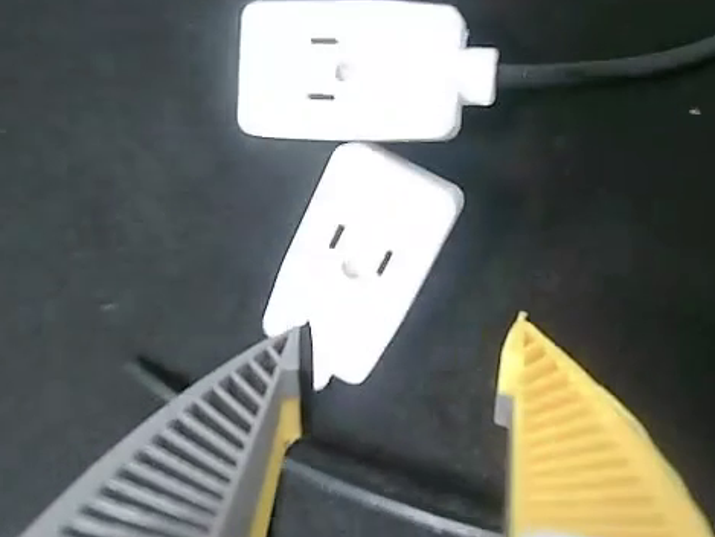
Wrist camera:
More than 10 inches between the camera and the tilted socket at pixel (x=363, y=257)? no
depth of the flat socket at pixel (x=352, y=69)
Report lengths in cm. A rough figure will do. about 15 centimetres
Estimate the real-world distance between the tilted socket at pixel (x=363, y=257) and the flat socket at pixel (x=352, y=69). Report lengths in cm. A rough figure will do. about 4 centimetres
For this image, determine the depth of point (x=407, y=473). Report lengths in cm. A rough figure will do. about 18 centimetres
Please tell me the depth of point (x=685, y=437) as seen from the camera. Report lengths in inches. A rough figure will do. about 6 inches
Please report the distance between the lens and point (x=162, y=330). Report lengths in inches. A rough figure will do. about 7 inches
